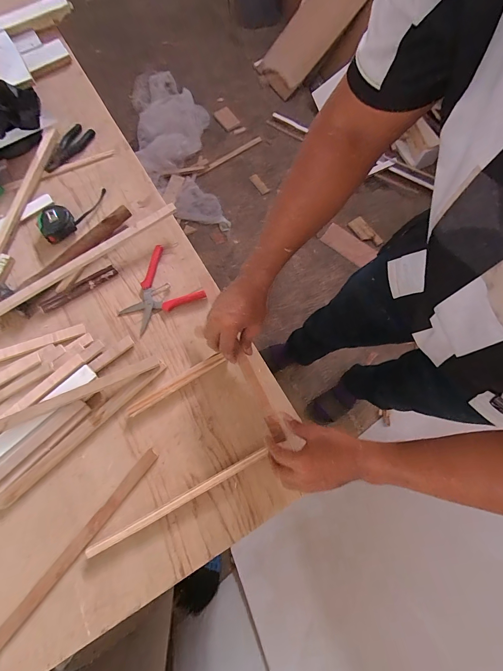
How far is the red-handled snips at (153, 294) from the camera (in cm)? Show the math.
Edge pixels: (159, 245), (140, 336)
Actual size ≈ 18.9 cm
Apparent size = √((159 - 140)² + (336 - 245)²) = 93 px
Focal length ≈ 320 px
Distance = focal length · actual size / apparent size = 320 · 18.9 / 93 = 65.0 cm
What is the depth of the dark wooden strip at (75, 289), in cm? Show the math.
Edge pixels: (41, 310), (115, 269)
Actual size ≈ 17.4 cm
Apparent size = √((115 - 41)² + (310 - 269)²) = 85 px
Distance = focal length · actual size / apparent size = 320 · 17.4 / 85 = 65.5 cm
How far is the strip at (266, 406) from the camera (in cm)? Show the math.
Edge pixels: (237, 357), (298, 450)
Actual size ≈ 18.9 cm
Apparent size = √((298 - 237)² + (450 - 357)²) = 111 px
Distance = focal length · actual size / apparent size = 320 · 18.9 / 111 = 54.5 cm
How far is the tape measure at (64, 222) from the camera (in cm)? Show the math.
Edge pixels: (40, 233), (106, 189)
Actual size ≈ 17.2 cm
Apparent size = √((106 - 40)² + (233 - 189)²) = 79 px
Distance = focal length · actual size / apparent size = 320 · 17.2 / 79 = 69.7 cm
